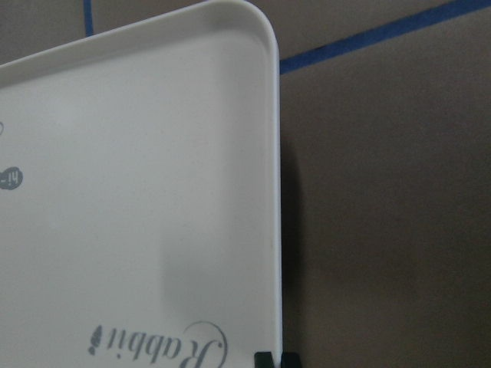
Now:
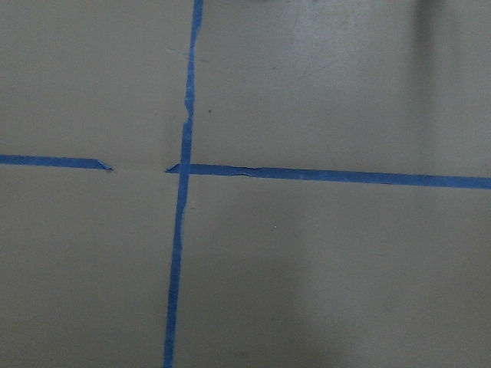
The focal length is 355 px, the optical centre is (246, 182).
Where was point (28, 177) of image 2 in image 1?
[366, 66]
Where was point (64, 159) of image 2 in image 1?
[428, 12]
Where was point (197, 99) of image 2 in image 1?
out of view
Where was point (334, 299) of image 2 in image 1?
out of view
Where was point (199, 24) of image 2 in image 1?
out of view
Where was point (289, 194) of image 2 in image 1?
out of view
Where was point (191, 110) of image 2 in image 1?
out of view
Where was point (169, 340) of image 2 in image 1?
out of view
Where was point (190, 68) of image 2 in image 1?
out of view
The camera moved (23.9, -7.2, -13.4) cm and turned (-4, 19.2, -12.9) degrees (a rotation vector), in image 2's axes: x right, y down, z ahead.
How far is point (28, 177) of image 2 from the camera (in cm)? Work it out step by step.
Match in image 1: (366, 66)
Lens distortion: small
With the camera's turn undone = (366, 66) rotated by (4, -19.2, 12.9) degrees = (269, 62)
Disparity in x = 269 - 28 = 241 px
Pixels from centre = 269 - 246 = 23 px
Depth = (focal length × move right - pixels from centre × move ahead) / disparity = (355 × 23.9 - 23 × (-13.4)) / 241 = (8484.5 - (-308.2)) / 241 = 8792.7 / 241 = 36.5 cm
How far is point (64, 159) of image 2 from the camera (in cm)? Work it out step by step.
Match in image 1: (428, 12)
Lens distortion: small
With the camera's turn undone = (428, 12) rotated by (4, -19.2, 12.9) degrees = (331, 32)
Disparity in x = 331 - 64 = 267 px
Pixels from centre = 331 - 246 = 85 px
Depth = (focal length × move right - pixels from centre × move ahead) / disparity = (355 × 23.9 - 85 × (-13.4)) / 267 = (8484.5 - (-1139)) / 267 = 9623.5 / 267 = 36.0 cm
